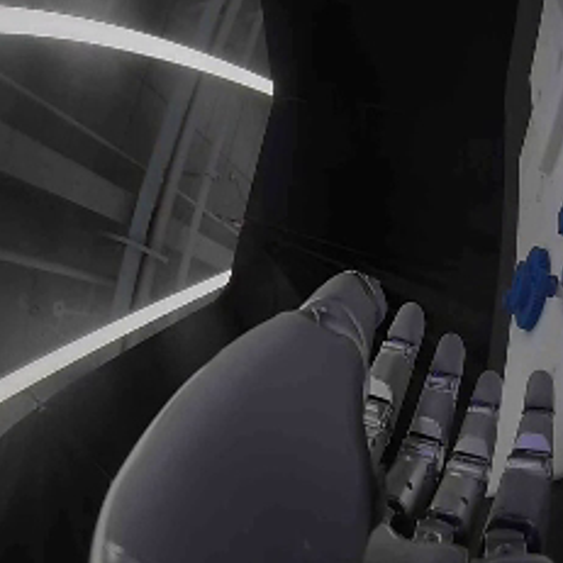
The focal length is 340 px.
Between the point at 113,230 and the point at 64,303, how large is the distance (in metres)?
0.587

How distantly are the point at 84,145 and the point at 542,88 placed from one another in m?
2.448

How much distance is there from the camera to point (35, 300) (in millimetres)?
2029

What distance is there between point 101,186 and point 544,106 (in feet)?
8.313

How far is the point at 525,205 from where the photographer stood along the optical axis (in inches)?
12.26

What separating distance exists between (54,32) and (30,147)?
0.895 meters

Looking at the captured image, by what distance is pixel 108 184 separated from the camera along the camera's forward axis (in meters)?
2.241

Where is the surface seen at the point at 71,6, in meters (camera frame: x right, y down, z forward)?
(-1.331, -1.432, 1.631)

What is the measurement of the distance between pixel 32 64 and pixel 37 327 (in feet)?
4.784

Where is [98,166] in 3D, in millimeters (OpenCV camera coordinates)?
(-1303, -674, 2141)

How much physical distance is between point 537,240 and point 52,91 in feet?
7.840

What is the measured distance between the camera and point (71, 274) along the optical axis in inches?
87.63

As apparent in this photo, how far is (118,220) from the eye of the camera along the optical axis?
2.394m

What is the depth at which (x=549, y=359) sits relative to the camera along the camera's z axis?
17.1cm

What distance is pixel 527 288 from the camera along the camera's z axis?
214 mm

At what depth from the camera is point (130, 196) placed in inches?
95.36

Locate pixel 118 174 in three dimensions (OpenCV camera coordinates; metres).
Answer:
(-1.218, -0.658, 2.289)

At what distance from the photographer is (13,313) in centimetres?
190.9
